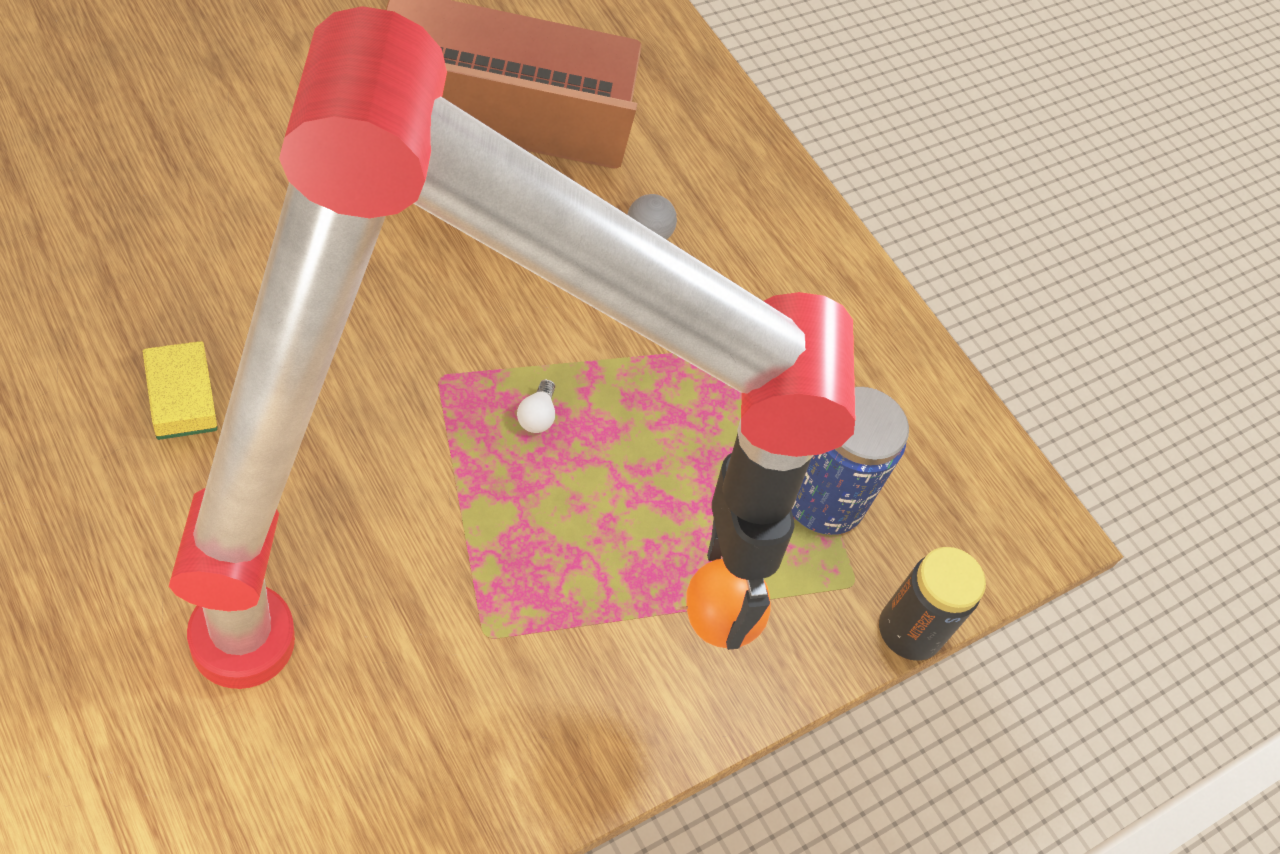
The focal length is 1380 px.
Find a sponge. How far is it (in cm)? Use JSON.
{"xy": [179, 390], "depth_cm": 134.4}
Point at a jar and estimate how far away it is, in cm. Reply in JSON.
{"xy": [932, 603], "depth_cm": 126.1}
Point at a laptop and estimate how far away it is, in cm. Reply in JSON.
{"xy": [540, 60], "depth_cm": 169.2}
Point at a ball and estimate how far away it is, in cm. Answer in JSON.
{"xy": [654, 214], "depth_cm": 153.6}
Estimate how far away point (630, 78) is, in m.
1.701
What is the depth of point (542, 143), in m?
1.592
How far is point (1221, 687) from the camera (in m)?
2.384
